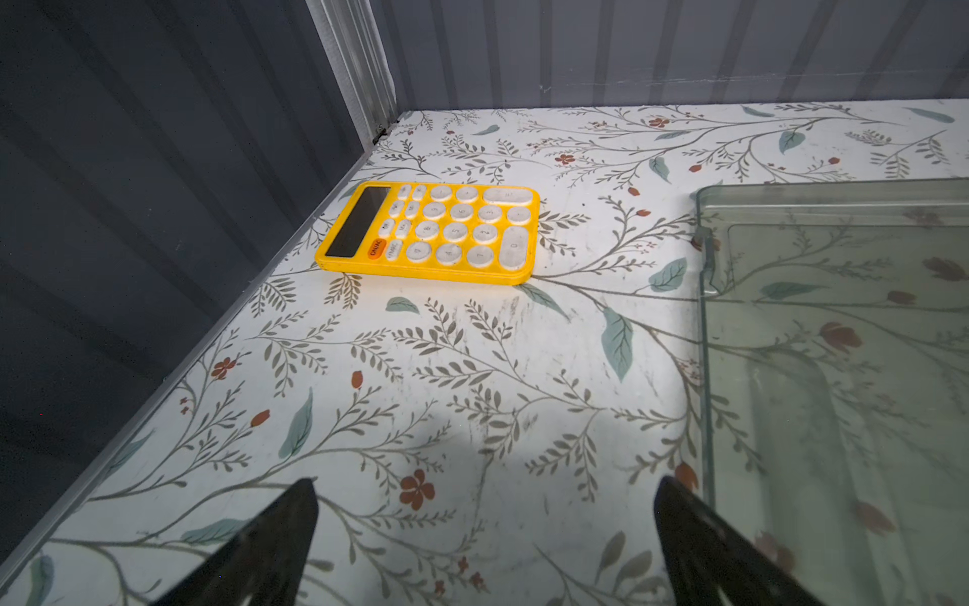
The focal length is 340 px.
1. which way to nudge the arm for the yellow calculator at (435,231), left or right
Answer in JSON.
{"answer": "left"}
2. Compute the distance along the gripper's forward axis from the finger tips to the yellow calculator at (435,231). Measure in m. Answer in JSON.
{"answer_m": 0.159}
